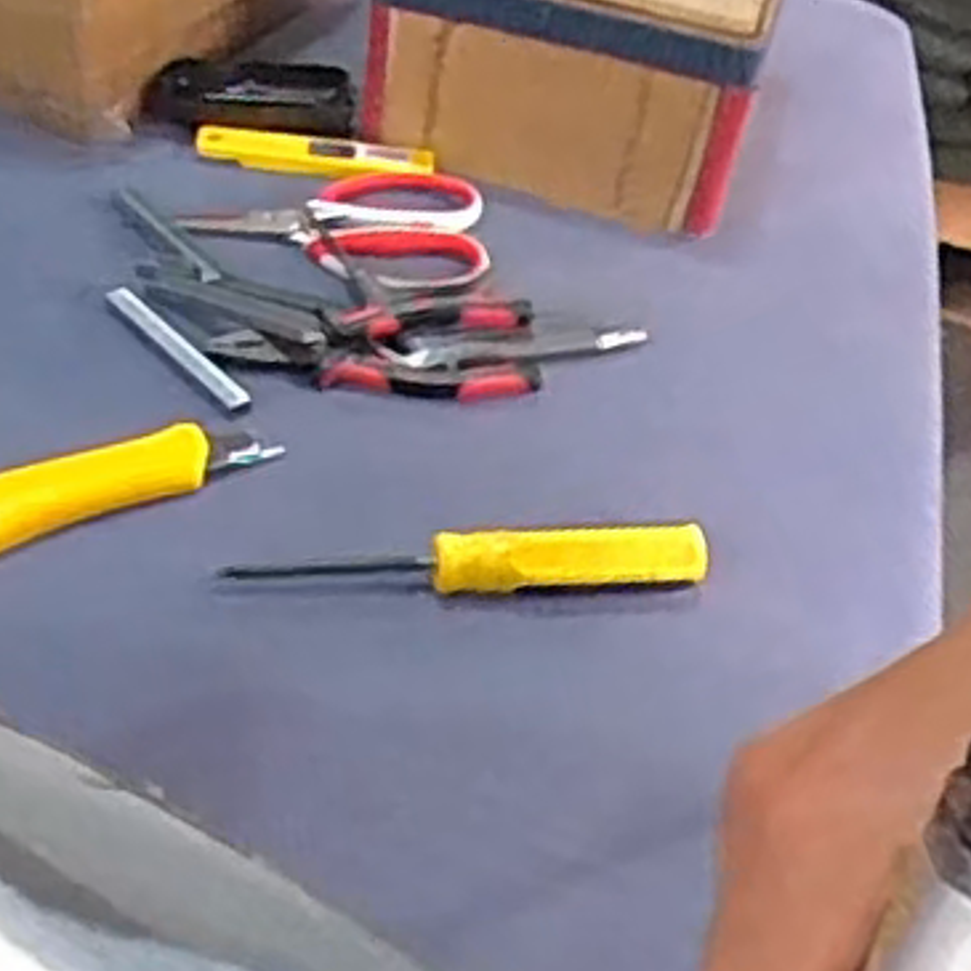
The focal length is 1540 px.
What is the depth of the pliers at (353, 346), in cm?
73.5
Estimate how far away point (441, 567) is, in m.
0.619
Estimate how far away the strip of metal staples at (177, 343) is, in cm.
73.4
